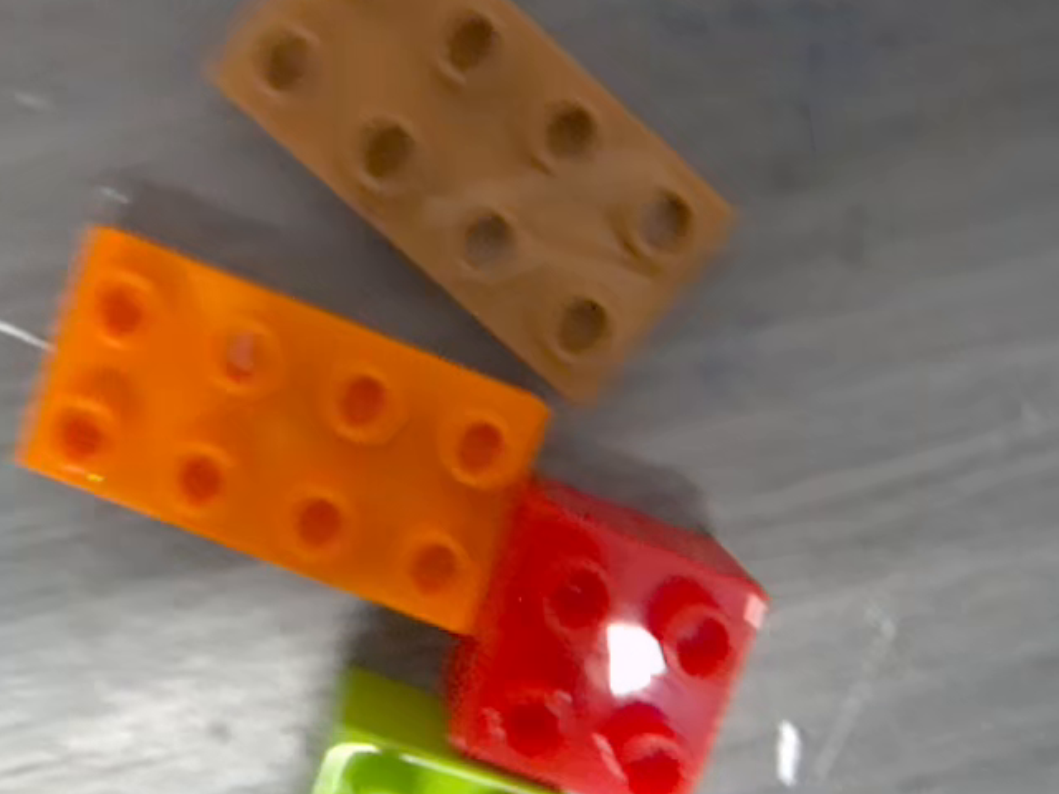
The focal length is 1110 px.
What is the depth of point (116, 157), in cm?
14.8
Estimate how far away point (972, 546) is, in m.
0.154
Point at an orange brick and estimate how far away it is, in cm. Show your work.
Position in the image: (224, 409)
Opposite edges: (54, 341), (509, 518)
Size in the image = √((509 − 54)² + (518 − 341)²) = 488 px
True size ≈ 6.2 cm
Distance = focal length × true size ÷ size in the image = 1110 × 6.2 ÷ 488 = 14.1 cm
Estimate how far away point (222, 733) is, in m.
0.157
